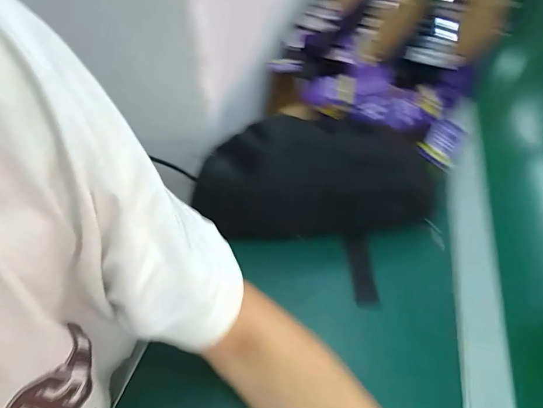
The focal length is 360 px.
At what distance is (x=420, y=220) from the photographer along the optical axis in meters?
0.44

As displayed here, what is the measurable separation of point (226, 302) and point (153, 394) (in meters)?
0.15

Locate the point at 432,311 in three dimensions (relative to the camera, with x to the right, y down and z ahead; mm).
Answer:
(216, 144, 488)

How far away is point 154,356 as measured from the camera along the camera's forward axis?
0.35 m

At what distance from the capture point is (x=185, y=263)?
234 millimetres

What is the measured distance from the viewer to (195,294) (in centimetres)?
24.1

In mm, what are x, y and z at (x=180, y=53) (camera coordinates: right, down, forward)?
(-92, -153, 371)

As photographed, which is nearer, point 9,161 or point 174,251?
point 9,161

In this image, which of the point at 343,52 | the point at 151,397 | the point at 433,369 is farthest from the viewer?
the point at 343,52

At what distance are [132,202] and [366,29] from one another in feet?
2.00

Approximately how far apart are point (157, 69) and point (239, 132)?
0.11 m

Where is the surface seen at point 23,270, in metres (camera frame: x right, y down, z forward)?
(-0.116, 0.031, 0.171)

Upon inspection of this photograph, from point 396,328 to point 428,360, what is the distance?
5.8 cm

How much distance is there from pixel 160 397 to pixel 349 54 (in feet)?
1.74

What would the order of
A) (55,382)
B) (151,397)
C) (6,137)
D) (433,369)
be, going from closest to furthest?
1. (6,137)
2. (55,382)
3. (151,397)
4. (433,369)

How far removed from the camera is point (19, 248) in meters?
0.17

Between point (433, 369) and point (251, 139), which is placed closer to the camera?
point (251, 139)

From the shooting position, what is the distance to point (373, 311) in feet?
1.69

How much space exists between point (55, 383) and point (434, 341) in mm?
455

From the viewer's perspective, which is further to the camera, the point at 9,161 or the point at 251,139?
the point at 251,139

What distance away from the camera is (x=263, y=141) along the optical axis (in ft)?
1.30

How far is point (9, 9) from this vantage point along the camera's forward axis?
161 mm

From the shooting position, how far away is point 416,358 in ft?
1.66
